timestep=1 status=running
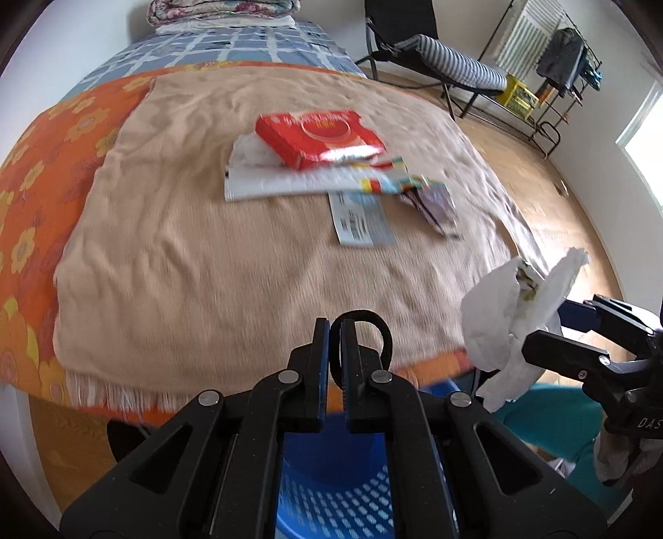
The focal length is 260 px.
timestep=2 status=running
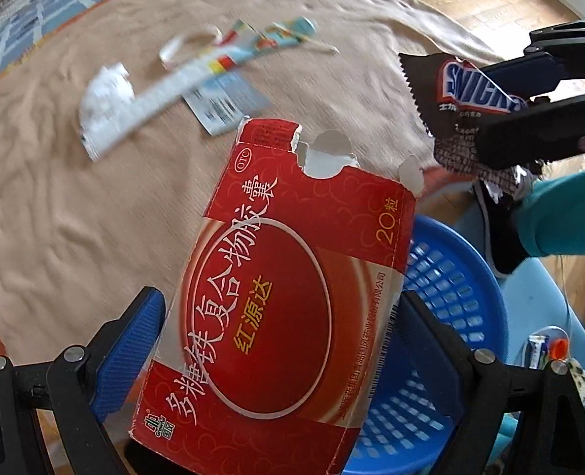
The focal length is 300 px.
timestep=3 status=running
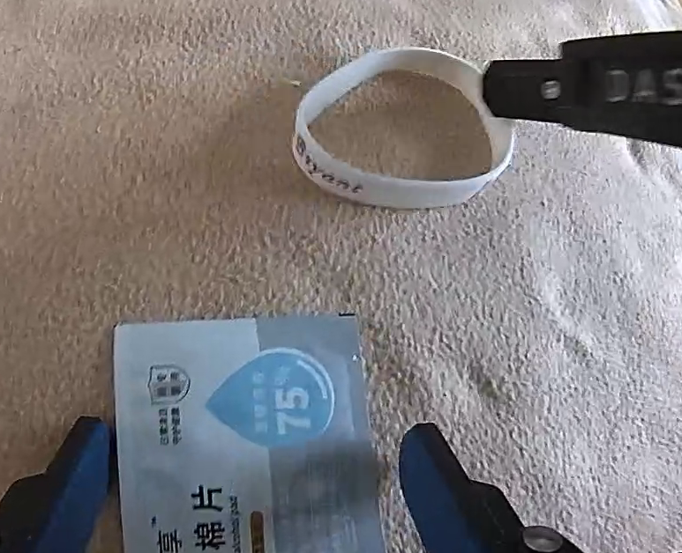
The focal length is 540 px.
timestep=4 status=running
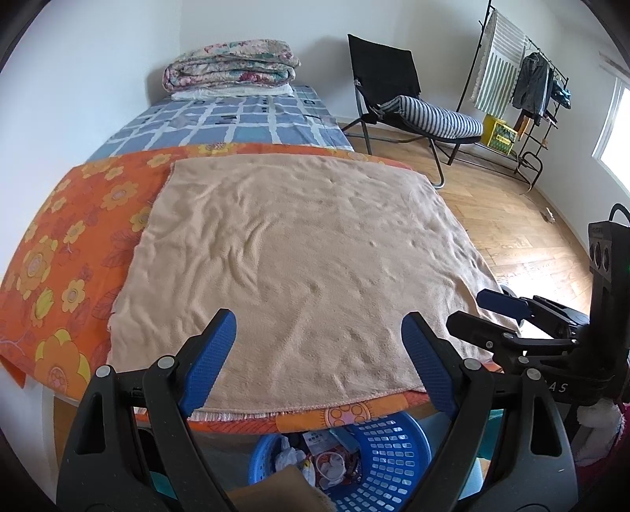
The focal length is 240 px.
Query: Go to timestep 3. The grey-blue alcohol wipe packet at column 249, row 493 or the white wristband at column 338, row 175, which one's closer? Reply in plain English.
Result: The nearer one is the grey-blue alcohol wipe packet.
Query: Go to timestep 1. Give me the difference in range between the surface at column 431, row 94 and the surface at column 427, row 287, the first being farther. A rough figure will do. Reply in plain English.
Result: Roughly 129 cm.
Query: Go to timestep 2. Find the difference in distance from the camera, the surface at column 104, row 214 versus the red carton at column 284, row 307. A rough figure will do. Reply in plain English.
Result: About 10 cm further away.
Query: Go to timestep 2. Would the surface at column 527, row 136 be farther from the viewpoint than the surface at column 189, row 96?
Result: no
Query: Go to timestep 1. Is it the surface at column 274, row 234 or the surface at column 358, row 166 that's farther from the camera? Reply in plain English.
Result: It would be the surface at column 358, row 166.
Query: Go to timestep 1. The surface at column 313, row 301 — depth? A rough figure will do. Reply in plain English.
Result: Looks like 20 cm.
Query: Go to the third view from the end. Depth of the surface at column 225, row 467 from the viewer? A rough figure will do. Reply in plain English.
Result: Looks like 8 cm.
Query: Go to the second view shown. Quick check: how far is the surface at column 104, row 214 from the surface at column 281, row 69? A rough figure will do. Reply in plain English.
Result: The distance is about 20 cm.
